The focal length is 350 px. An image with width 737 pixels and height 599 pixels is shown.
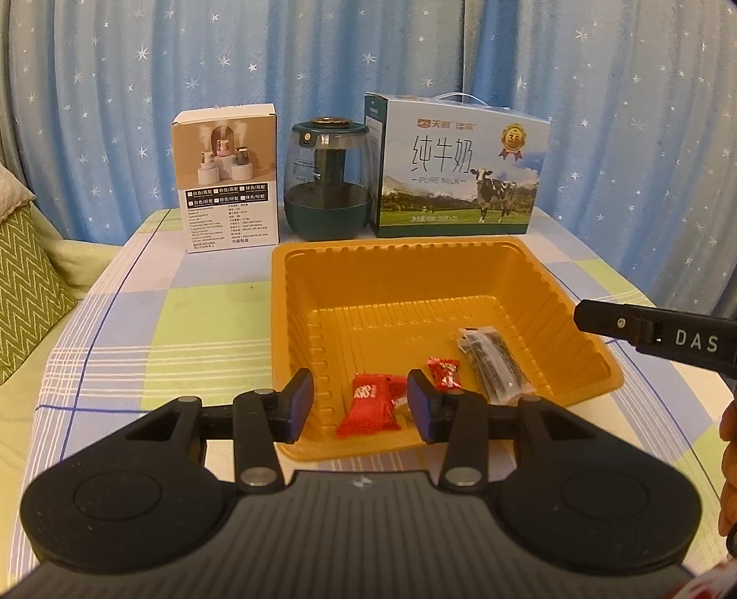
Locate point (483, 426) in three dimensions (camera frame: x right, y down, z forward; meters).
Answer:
(0.029, 0.032, 0.081)

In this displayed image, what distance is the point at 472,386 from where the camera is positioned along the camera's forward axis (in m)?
0.296

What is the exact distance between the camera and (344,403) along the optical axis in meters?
0.277

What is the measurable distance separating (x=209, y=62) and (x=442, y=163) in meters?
0.583

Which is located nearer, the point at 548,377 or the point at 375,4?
the point at 548,377

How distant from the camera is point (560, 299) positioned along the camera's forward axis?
30.4 cm

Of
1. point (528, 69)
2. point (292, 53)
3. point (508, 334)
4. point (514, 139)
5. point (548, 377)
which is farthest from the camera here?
point (292, 53)

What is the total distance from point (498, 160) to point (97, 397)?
58.6cm

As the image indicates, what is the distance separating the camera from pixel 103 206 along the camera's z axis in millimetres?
824

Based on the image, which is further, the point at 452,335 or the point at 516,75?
the point at 516,75

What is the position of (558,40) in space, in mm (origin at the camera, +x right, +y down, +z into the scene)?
(404, -541, 500)

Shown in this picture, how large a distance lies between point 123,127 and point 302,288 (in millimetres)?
821

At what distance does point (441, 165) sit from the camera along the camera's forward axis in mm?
460

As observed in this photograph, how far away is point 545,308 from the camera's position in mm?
322

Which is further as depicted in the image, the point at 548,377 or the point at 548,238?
the point at 548,238

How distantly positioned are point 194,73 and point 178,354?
0.679 metres

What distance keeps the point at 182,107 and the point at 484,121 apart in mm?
676

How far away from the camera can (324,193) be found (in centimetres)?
45.1

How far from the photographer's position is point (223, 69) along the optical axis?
59.7 centimetres

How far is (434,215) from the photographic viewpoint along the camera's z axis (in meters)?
0.504

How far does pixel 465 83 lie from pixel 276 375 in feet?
1.998

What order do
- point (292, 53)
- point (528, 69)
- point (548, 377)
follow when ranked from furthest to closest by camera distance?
1. point (292, 53)
2. point (528, 69)
3. point (548, 377)

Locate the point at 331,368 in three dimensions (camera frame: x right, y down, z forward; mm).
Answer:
(-32, 60, 303)
